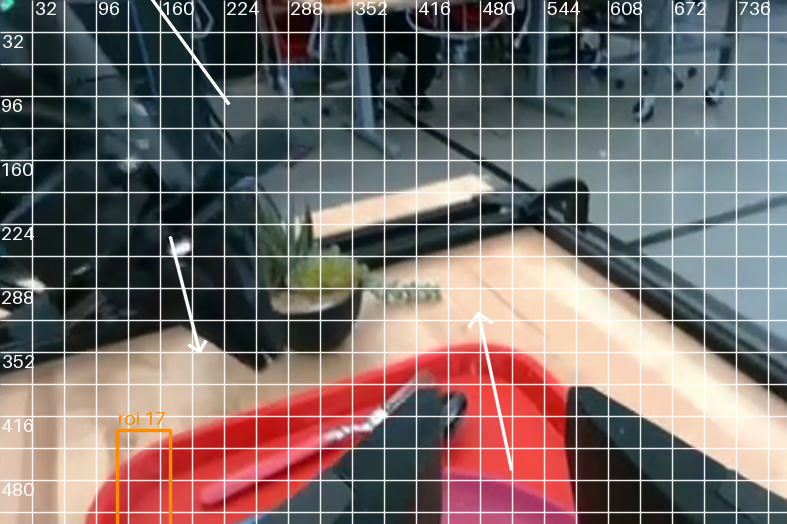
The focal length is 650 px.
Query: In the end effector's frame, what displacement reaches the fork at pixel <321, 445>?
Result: left by 0.099 meters, down by 0.214 meters and forward by 0.319 meters
